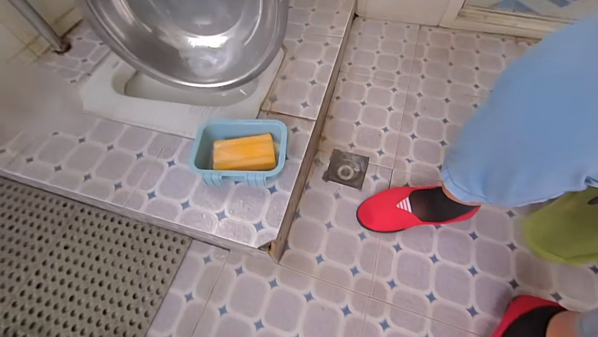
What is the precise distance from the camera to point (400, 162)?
2.130 ft

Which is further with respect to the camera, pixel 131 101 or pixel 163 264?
pixel 131 101

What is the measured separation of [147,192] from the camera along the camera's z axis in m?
0.51

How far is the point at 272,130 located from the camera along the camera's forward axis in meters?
0.52

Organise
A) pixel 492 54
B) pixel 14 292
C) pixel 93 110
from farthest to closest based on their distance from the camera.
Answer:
pixel 492 54 → pixel 93 110 → pixel 14 292

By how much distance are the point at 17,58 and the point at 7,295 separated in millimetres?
572

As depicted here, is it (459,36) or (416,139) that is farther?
(459,36)

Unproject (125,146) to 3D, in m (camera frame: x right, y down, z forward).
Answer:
(-0.378, -0.048, 0.564)

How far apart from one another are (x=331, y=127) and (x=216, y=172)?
1.179 ft

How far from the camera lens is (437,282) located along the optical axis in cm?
51.9

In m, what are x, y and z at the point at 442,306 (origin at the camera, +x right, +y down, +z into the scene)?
(0.276, 0.264, 0.497)

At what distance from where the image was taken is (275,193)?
0.50 metres

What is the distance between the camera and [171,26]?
0.52m

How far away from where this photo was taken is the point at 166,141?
0.57 metres

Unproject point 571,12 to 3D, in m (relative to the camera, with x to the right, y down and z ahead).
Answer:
(0.927, -0.529, 0.881)

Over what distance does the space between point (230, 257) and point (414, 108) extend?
23.99 inches

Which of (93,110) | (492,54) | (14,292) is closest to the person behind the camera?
(14,292)

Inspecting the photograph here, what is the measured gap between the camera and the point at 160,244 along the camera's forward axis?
0.55 meters

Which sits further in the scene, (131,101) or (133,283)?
(131,101)

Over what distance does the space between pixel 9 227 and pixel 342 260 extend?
2.378 ft

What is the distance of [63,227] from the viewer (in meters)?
0.57

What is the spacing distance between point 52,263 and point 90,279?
9.3cm

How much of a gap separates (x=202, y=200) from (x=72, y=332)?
32.8 cm
